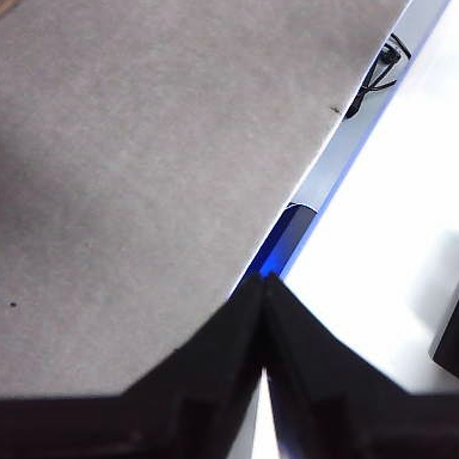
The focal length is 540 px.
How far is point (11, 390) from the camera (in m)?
0.327
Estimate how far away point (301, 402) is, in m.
0.078
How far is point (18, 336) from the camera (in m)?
0.336
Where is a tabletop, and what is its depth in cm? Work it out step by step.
Pixel: (135, 133)
Opposite edges: (12, 10), (248, 256)
Apparent span = √((248 − 12)² + (256 − 10)²) = 341 px
Actual span ≈ 24.2 cm
Depth = focal length × actual span / apparent span = 540 × 24.2 / 341 = 38.3 cm
